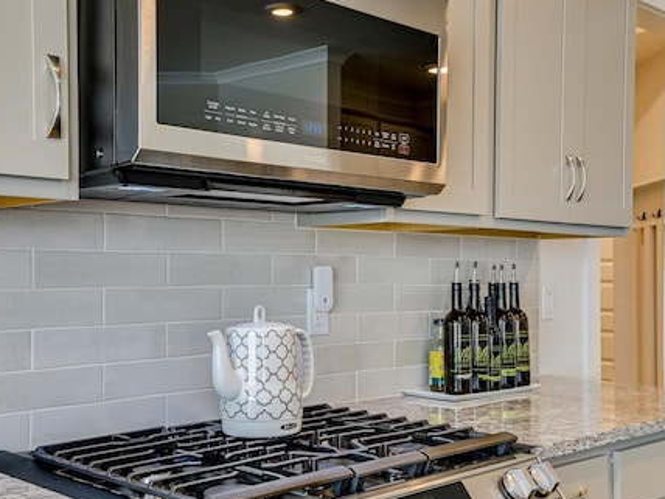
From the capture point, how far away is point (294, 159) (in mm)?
1579

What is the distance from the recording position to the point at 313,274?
2.17 meters

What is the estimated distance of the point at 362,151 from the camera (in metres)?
1.73

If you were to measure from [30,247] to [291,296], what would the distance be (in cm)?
72

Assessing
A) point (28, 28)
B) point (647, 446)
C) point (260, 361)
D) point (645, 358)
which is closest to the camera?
point (28, 28)

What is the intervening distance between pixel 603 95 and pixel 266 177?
138 cm

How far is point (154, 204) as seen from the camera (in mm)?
1807

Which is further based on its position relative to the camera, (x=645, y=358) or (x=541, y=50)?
(x=645, y=358)

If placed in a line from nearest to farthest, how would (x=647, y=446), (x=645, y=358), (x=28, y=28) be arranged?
(x=28, y=28)
(x=647, y=446)
(x=645, y=358)

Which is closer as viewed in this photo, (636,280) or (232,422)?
(232,422)

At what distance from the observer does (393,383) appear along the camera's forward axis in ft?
7.88

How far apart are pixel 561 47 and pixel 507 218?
20.7 inches

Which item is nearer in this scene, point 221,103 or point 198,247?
point 221,103

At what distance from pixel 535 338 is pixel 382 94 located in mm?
1409

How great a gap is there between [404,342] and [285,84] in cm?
108

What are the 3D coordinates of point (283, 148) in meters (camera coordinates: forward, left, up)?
(1.56, 0.09, 0.19)

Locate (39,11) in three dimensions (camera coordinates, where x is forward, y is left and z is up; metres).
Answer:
(1.31, 0.47, 0.38)

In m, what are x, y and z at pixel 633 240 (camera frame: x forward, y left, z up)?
(4.50, -1.58, 0.05)

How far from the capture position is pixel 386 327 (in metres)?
2.39

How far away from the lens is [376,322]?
2.36 meters

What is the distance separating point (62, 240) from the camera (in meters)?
1.66

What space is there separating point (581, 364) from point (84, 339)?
1995mm

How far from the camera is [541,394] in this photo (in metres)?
2.48
